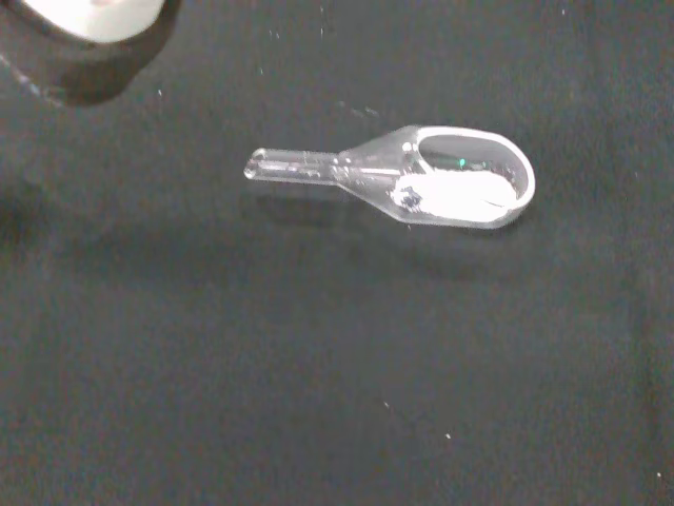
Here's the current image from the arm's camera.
Q1. Depth order question: does the point at (400, 182) come after the point at (299, 428) going away from the camera? (yes/no)
A1. yes

Q2. Please report the distance between the lens and the point at (507, 122). (in cm)
A2. 27.1 cm

Q3. Please tell me the depth of the point at (622, 98) as seen from the camera. (in cm)
A3. 27.7 cm

Q4. Is the point at (162, 121) at less than 46 cm from the camera? (yes/no)
A4. yes

Q5. Work out which of the point at (450, 354) and the point at (143, 112) is closer to the camera.
A5. the point at (450, 354)

Q6. Judging from the image, how far is the point at (450, 354) from the point at (299, 428), in cm?
A6. 5.6 cm

